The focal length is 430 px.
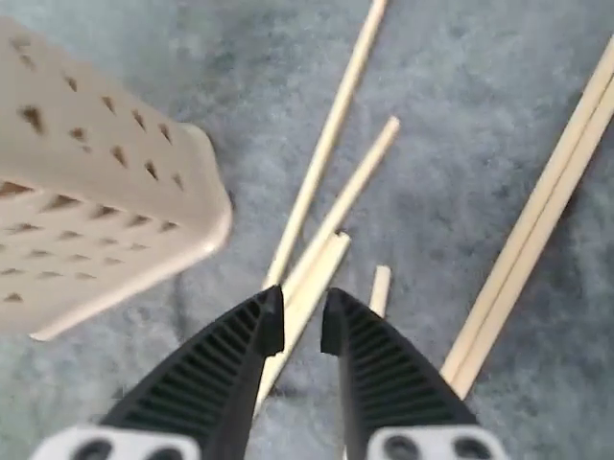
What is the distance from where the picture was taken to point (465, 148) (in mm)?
166

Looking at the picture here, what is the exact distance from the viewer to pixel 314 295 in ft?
0.580

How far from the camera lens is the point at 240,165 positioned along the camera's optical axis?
209mm

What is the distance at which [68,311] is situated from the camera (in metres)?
0.224

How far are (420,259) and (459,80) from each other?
71mm

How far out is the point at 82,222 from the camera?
0.496 feet

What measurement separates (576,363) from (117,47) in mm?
282

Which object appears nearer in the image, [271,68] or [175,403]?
[175,403]

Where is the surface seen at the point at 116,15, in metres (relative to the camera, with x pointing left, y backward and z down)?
(0.115, -0.273, -0.130)

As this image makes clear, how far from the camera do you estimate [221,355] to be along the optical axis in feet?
0.324

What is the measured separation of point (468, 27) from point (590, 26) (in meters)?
0.042

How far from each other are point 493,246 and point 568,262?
0.076 ft

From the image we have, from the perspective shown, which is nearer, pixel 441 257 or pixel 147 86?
pixel 441 257

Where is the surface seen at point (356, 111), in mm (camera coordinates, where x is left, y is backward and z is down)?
(-24, -188, -49)

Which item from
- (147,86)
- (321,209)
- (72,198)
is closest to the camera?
(72,198)

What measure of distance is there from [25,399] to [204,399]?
0.227m

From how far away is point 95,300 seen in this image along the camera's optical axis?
8.70 inches

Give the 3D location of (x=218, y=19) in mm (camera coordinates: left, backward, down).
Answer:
(44, -231, -108)

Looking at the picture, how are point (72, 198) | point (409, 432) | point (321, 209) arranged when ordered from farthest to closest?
point (321, 209), point (72, 198), point (409, 432)

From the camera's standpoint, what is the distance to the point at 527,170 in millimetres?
155

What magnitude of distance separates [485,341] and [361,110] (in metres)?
0.104

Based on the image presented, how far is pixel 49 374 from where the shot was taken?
0.795 feet

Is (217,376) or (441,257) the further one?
(441,257)
